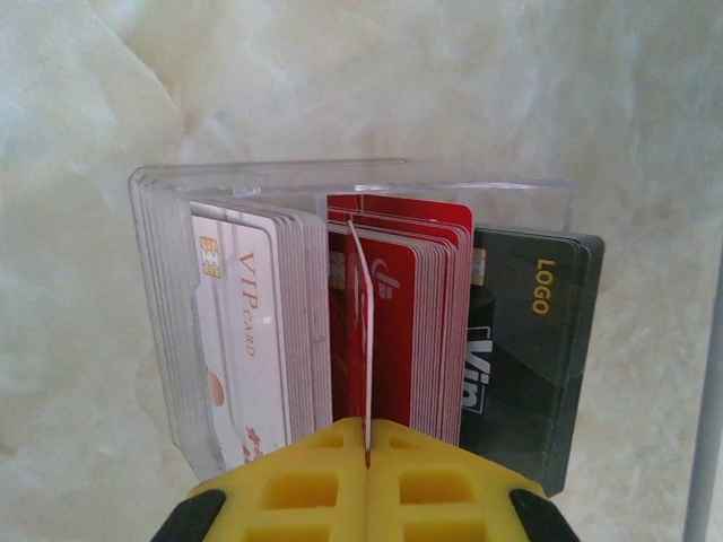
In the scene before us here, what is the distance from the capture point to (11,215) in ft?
0.439

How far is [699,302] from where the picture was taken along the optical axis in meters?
0.249

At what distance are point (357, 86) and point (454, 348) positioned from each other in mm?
97

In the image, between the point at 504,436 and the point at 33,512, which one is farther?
the point at 33,512

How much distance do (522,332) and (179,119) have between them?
0.404 ft

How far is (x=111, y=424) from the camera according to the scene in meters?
0.163

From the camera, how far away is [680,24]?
189mm

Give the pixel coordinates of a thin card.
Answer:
(359, 328)

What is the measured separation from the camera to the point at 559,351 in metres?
0.120

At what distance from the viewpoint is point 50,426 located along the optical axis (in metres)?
0.156

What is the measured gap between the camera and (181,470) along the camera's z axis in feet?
0.579

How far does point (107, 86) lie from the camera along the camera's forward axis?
132mm

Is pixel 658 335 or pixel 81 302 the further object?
pixel 658 335

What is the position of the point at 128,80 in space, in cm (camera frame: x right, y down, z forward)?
(-7.1, -5.9, 13.3)

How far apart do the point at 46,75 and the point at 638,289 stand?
0.265 m

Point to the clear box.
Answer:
(153,294)

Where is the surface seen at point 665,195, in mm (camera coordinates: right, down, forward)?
(150, -39, 216)

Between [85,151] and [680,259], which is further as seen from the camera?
[680,259]

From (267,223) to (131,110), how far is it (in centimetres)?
6.9
